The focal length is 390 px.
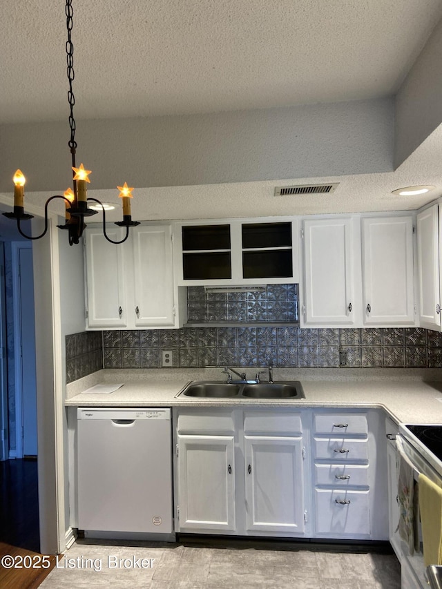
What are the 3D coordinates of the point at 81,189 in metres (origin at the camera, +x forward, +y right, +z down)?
(1.04, -0.37, -0.28)

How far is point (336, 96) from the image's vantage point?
1800mm

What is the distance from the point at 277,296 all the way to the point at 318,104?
5.02 feet

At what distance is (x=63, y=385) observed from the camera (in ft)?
8.61

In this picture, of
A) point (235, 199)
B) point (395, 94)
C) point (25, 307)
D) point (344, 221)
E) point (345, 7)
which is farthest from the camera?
point (25, 307)

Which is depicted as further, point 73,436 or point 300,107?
point 73,436

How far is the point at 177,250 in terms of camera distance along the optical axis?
9.50 ft

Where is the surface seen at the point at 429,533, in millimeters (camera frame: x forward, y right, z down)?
(1507, 807, 924)

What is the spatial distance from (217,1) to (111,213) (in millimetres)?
1657

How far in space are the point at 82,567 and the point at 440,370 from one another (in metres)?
2.77

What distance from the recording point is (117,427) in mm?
2596

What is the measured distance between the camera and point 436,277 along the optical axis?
95.0 inches

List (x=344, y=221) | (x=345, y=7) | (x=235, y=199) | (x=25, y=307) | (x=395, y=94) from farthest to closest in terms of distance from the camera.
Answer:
(x=25, y=307), (x=344, y=221), (x=235, y=199), (x=395, y=94), (x=345, y=7)

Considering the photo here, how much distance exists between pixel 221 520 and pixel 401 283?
2008 millimetres

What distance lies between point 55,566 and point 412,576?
2.01 meters

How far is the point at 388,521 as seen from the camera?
7.81 feet

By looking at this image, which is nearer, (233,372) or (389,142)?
(389,142)

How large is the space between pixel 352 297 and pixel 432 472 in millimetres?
1354

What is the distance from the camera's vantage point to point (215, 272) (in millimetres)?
2904

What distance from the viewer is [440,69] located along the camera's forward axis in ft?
4.28

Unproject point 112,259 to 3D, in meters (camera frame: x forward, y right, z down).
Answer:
(2.95, -0.82, -0.26)

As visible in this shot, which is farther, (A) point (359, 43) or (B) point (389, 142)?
(B) point (389, 142)

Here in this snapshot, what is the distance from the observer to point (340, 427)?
2.45m
